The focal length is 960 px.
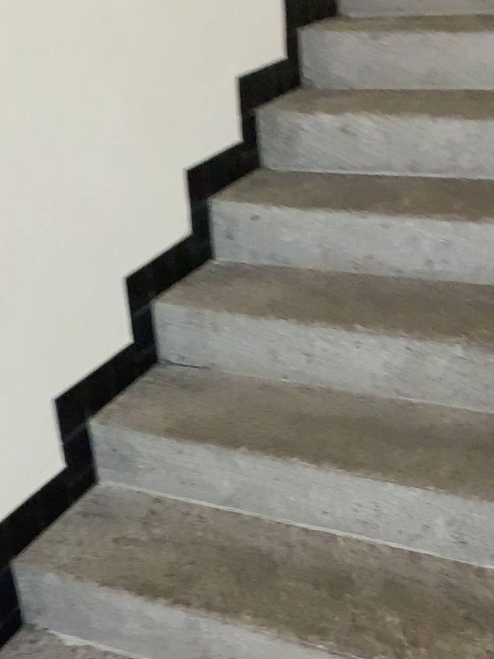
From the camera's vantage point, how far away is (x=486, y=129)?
2370 millimetres

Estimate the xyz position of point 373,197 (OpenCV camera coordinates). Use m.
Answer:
(0.30, -0.32, 2.32)

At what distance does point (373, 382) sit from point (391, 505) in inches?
12.6

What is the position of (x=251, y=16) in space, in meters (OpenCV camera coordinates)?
(0.01, -0.80, 2.50)

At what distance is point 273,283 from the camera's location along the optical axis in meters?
2.24

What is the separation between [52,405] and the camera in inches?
74.4

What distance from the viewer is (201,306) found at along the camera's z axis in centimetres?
217

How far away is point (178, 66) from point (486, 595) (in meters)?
1.32

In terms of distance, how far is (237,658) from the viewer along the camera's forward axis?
1645 millimetres

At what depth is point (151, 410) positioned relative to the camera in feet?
6.61

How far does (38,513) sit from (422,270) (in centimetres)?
100

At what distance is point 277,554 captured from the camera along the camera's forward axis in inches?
69.3

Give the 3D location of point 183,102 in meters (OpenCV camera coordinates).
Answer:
(-0.15, -0.52, 2.24)

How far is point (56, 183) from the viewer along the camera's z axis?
1823 millimetres

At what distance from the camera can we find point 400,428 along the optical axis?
73.7 inches
